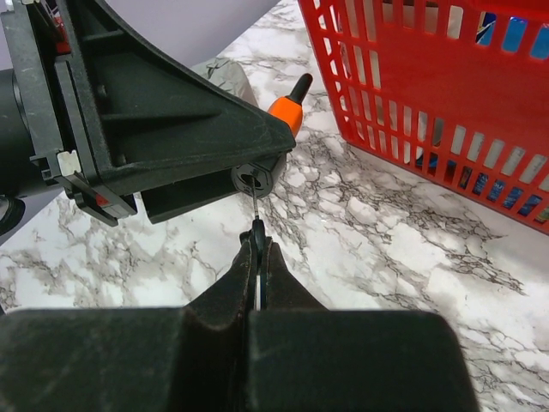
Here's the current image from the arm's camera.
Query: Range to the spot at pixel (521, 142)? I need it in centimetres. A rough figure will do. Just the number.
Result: 25
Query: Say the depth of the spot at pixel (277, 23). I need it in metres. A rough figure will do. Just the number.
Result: 0.60
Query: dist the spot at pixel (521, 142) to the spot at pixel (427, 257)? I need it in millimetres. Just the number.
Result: 135
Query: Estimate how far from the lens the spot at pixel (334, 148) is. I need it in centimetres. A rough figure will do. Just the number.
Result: 43
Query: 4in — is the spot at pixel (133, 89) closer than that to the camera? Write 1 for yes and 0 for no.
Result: 0
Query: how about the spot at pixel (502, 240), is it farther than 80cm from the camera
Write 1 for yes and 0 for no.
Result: 0
